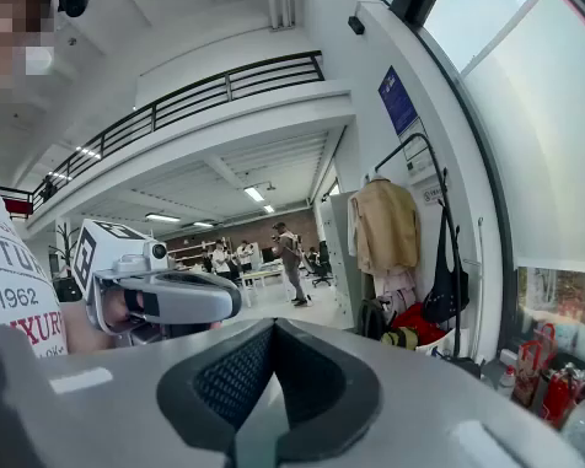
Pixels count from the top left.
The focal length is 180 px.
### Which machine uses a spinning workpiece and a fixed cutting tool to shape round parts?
A lathe

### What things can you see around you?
I can see a rack with clothes and bags, a balcony railing, people near tables, a large window, a hand-held device with a black-and-white marker, and dark gripper jaws.

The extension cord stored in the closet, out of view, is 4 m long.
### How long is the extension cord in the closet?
4 m

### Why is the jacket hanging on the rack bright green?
The jacket hanging on the rack isn't bright green; it is beige.

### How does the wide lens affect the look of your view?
It bends straight lines into curves, most clearly along the balcony and the window frame.

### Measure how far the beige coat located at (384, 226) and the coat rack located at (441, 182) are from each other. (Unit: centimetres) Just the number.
67

